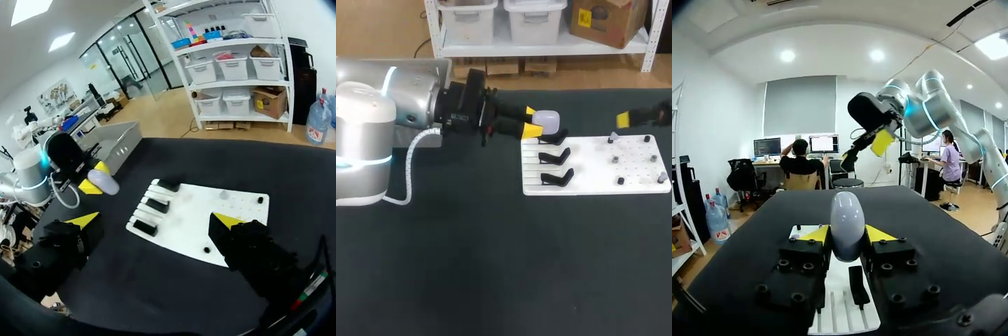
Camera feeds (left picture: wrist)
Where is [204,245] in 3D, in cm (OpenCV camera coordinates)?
(7.0, 14.4, 24.4)

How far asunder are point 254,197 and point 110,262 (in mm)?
351

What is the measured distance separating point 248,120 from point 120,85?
148.50 inches

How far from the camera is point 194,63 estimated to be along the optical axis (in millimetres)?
1228

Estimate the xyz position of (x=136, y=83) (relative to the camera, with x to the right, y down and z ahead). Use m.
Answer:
(-0.851, -2.308, 3.516)

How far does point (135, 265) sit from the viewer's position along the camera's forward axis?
0.262m

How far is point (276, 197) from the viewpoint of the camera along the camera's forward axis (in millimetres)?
248

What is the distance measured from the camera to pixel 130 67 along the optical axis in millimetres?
3220

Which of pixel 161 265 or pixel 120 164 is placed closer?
pixel 161 265

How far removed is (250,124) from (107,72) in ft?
13.510

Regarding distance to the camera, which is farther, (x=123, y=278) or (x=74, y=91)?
(x=74, y=91)

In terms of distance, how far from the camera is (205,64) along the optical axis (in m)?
1.126

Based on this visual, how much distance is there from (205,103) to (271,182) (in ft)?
4.799

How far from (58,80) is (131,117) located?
2.861 m

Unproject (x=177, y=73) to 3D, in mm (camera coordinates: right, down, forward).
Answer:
(253, -2273, 3031)

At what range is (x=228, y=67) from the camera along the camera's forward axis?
1046 mm

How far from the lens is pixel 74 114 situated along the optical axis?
3257 millimetres

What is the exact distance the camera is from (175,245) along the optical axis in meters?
0.263

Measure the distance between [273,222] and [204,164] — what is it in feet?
0.766

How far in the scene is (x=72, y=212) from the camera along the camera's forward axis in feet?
1.455

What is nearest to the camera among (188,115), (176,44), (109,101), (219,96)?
(176,44)

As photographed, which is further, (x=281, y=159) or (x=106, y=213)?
(x=106, y=213)

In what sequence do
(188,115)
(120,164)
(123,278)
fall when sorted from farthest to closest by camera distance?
1. (188,115)
2. (120,164)
3. (123,278)
